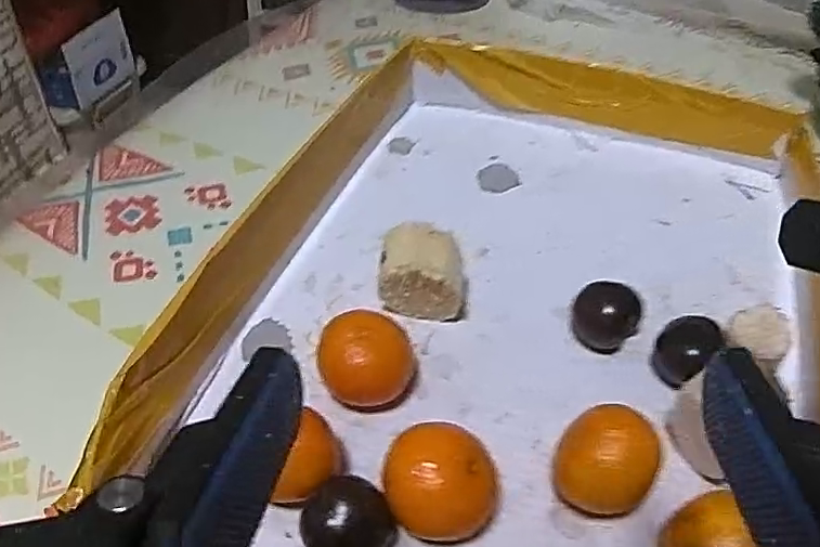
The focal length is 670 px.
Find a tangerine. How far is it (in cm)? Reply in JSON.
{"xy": [367, 362], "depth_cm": 21.6}
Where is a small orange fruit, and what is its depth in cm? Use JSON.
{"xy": [440, 474], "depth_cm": 17.6}
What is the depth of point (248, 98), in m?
0.401
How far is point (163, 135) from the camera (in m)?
0.363
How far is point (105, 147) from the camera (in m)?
0.348
